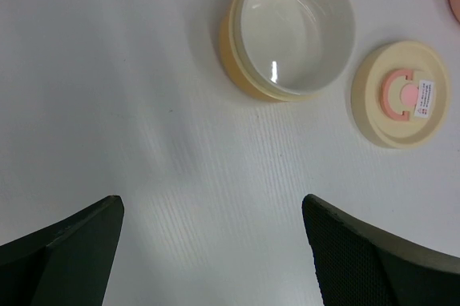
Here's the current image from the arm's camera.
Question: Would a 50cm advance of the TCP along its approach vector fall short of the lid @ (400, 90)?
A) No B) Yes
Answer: A

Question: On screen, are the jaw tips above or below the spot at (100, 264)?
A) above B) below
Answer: A

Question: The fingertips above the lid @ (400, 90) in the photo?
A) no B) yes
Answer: A

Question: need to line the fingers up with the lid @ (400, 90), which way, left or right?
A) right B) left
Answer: A

